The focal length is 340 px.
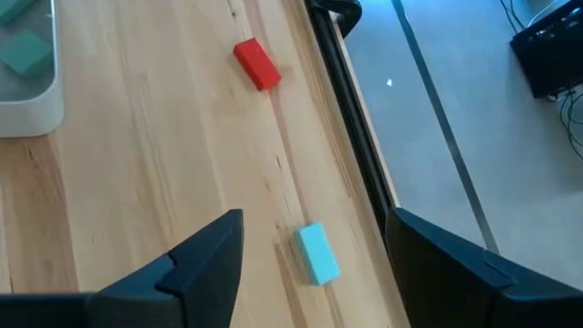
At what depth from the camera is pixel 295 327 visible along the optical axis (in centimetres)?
34.7

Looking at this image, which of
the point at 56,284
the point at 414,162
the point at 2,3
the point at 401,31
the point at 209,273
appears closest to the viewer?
the point at 209,273

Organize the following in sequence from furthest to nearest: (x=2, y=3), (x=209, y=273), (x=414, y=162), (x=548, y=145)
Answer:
(x=548, y=145)
(x=414, y=162)
(x=2, y=3)
(x=209, y=273)

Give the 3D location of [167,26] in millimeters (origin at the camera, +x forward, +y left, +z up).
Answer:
(386, 141, 157)

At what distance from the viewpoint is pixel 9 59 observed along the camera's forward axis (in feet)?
0.96

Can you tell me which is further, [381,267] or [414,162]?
[414,162]

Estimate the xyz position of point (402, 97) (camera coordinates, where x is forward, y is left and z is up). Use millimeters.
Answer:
(1793, -580, 350)

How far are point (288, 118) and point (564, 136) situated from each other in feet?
8.84

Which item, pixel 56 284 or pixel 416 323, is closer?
pixel 416 323

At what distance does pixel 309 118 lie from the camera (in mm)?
431

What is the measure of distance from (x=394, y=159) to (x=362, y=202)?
50.57 inches

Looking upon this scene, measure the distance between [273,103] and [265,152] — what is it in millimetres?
65

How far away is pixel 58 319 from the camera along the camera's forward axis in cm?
3.5

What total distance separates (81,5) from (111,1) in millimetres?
30

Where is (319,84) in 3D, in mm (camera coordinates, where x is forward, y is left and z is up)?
(453, -37, 105)

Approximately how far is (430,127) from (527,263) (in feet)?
2.94

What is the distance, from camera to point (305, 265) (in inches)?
14.52

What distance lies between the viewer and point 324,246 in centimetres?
37.1

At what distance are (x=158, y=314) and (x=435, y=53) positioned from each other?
7.389 ft

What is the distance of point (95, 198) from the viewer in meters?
0.31

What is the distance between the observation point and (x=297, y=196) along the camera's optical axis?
1.284ft

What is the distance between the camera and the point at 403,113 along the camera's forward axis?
69.37 inches

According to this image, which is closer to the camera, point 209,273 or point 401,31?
point 209,273
